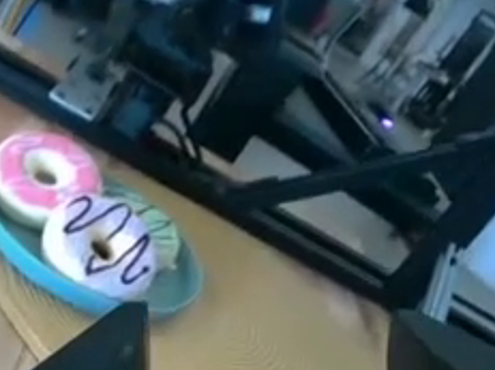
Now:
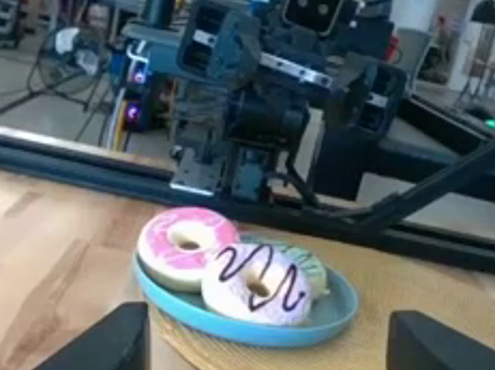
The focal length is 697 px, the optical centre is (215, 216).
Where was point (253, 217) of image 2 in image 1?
[127, 155]
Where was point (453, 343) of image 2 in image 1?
on the gripper
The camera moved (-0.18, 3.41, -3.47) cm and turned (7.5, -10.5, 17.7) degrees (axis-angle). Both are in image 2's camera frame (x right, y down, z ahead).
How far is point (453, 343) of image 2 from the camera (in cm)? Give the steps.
In image 1: it moves with the camera, so can't triangulate
Depth by eye ≈ 9.2 cm
